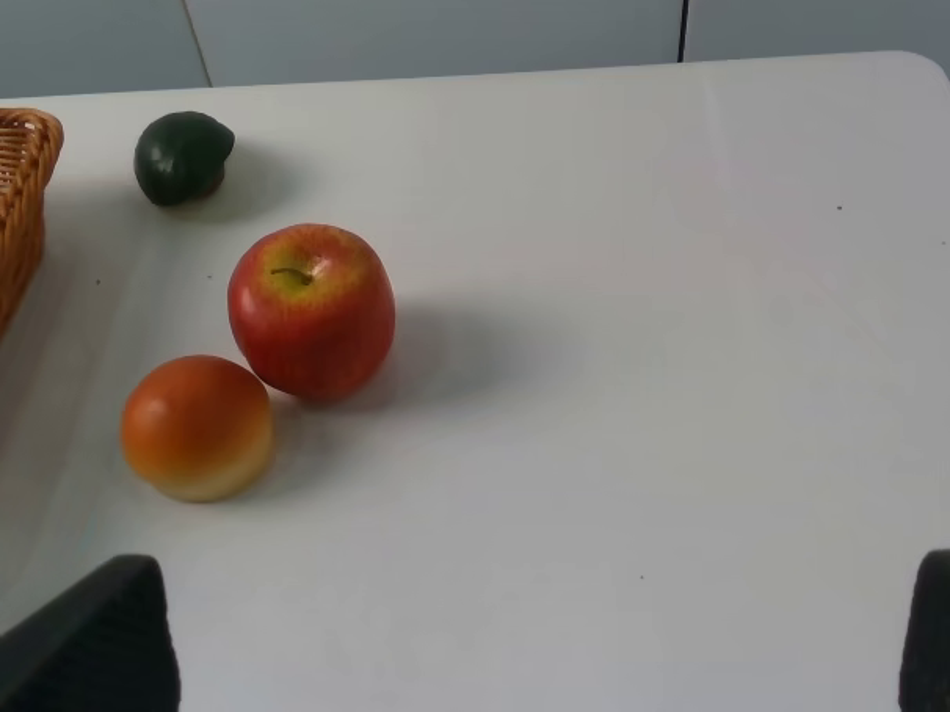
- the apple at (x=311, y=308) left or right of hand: left
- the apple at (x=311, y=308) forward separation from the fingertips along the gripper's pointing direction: 12 in
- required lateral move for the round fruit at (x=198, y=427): left
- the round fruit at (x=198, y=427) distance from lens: 16 in
